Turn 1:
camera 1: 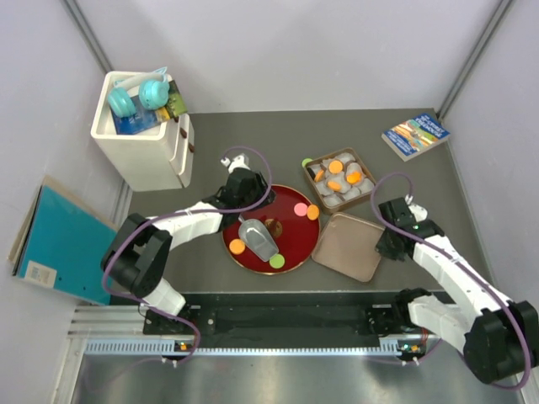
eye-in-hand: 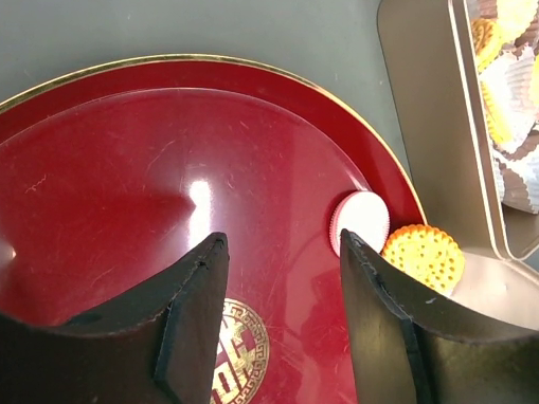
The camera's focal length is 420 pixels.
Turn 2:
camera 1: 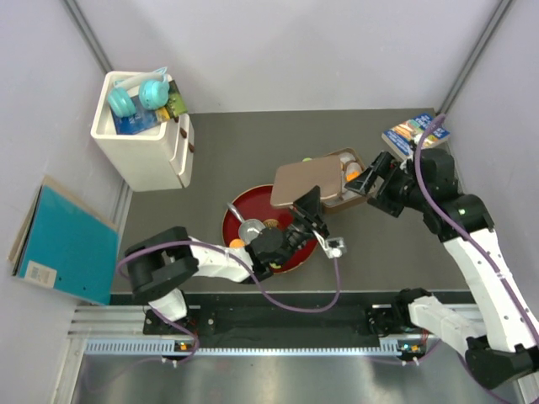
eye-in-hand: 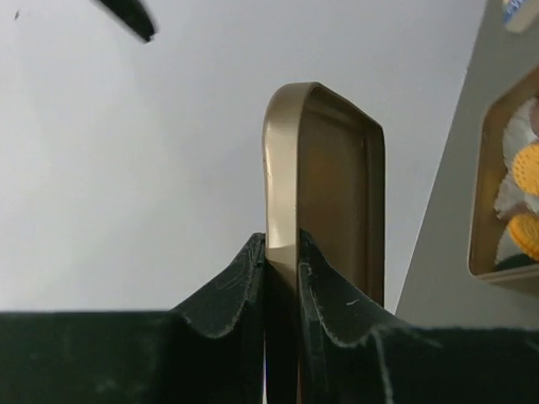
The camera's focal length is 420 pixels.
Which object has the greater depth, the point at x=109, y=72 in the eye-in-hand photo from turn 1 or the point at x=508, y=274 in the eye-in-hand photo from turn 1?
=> the point at x=508, y=274 in the eye-in-hand photo from turn 1
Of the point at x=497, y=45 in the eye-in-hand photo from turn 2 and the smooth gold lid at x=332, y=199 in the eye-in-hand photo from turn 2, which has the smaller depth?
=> the smooth gold lid at x=332, y=199 in the eye-in-hand photo from turn 2
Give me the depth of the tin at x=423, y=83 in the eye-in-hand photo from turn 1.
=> 24.5 cm
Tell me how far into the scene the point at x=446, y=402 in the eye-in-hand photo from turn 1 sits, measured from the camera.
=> 5.6 cm
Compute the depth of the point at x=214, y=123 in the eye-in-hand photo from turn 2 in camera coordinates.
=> 65.4 cm
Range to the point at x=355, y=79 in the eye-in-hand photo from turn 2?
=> 64.7 cm
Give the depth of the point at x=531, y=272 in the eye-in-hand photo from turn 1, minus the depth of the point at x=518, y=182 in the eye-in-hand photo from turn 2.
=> -9.1 cm
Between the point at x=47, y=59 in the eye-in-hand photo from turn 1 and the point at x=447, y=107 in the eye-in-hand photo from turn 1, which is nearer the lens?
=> the point at x=47, y=59 in the eye-in-hand photo from turn 1
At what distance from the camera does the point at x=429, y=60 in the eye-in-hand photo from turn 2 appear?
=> 64.3 cm
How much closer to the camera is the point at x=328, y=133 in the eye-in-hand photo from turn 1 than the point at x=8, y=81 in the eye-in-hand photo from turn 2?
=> 41.3 cm
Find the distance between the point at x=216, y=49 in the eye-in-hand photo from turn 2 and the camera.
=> 64.5 cm
